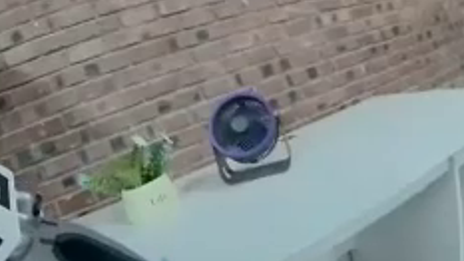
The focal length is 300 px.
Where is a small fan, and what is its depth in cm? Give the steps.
Location: (241, 122)
Endpoints: (211, 145), (280, 125)
Span in the image = sqrt((280 - 211)**2 + (145 - 125)**2) = 72 px
Physical span ~ 15.2 cm
Depth = focal length * physical span / span in the image = 300 * 15.2 / 72 = 63.3 cm
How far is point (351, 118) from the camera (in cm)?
89.0
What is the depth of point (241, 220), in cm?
49.4
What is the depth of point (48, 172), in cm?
82.1
